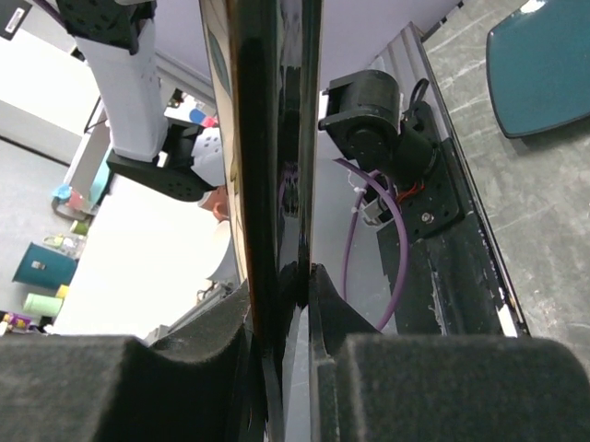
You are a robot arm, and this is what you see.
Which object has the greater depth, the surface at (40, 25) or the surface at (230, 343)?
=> the surface at (40, 25)
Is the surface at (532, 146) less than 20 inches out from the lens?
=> yes
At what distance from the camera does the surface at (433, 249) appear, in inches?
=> 16.6 inches
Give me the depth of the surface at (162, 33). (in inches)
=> 25.9 inches
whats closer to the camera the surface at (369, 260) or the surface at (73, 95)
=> the surface at (369, 260)
